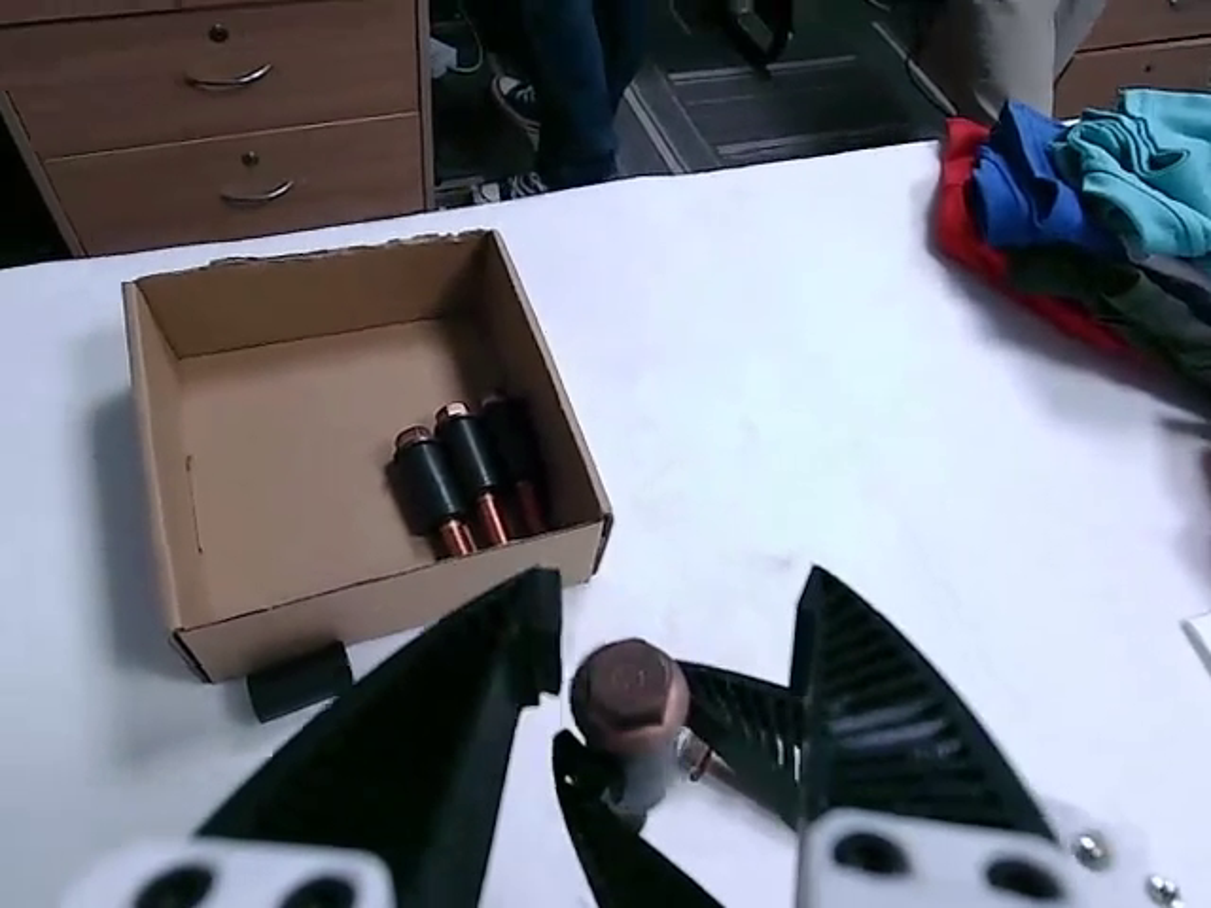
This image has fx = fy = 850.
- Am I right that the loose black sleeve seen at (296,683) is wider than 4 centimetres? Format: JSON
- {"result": false}
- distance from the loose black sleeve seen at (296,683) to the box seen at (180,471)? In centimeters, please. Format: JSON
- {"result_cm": 10.2}
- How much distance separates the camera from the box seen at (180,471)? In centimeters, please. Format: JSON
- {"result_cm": 33.8}
